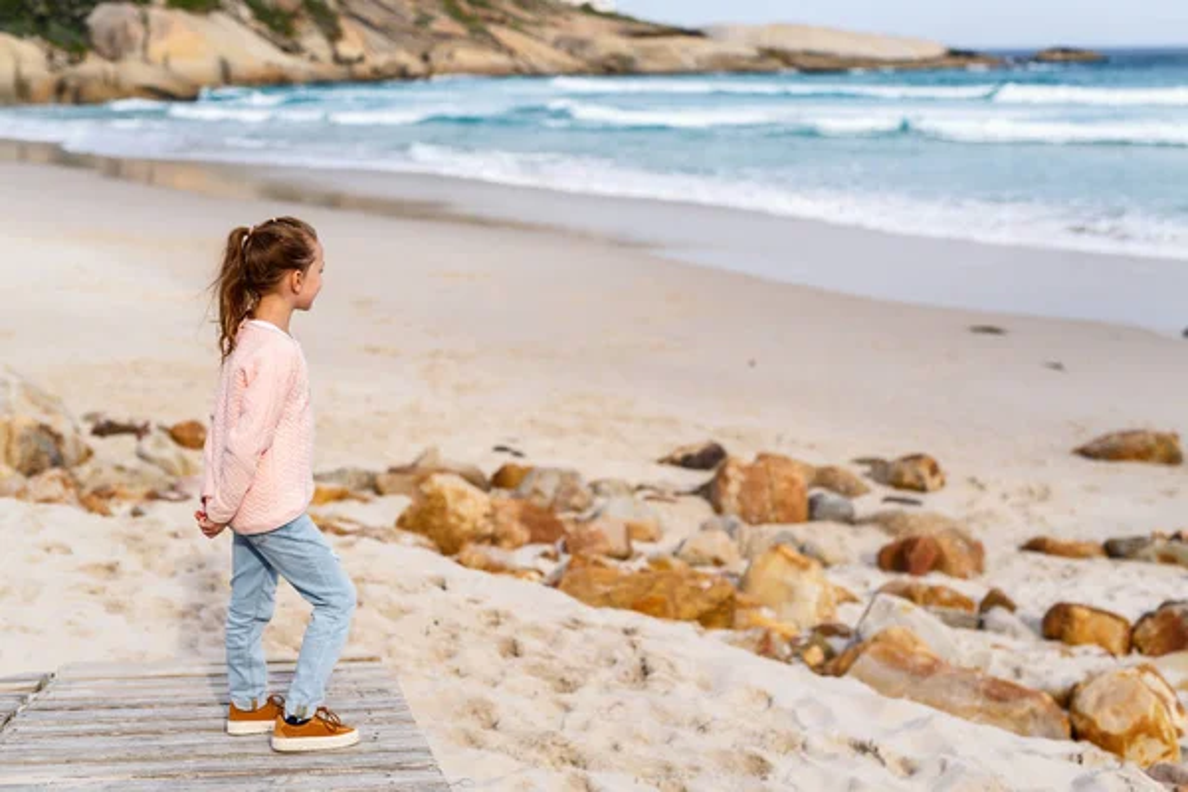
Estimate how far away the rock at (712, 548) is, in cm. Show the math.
Edge pixels: (674, 552), (739, 552)
True size ≈ 32.2 cm
Size in pixels = 739 − 674 = 65 px
Focal length ≈ 1390 px
Distance = focal length × true size / size in pixels = 1390 × 32.2 / 65 = 688.6 cm
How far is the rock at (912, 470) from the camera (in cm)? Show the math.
Edge pixels: (887, 474), (945, 474)
True size ≈ 33.8 cm
Size in pixels = 945 − 887 = 58 px
Distance = focal length × true size / size in pixels = 1390 × 33.8 / 58 = 810.0 cm
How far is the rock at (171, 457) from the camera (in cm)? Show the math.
Edge pixels: (138, 438), (198, 472)
True size ≈ 38.3 cm
Size in pixels = √((198 − 138)² + (472 − 438)²) = 69 px
Distance = focal length × true size / size in pixels = 1390 × 38.3 / 69 = 771.6 cm
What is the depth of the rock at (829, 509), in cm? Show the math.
Edge pixels: (808, 506), (855, 509)
True size ≈ 26.0 cm
Size in pixels = √((855 − 808)² + (509 − 506)²) = 47 px
Distance = focal length × true size / size in pixels = 1390 × 26.0 / 47 = 768.9 cm
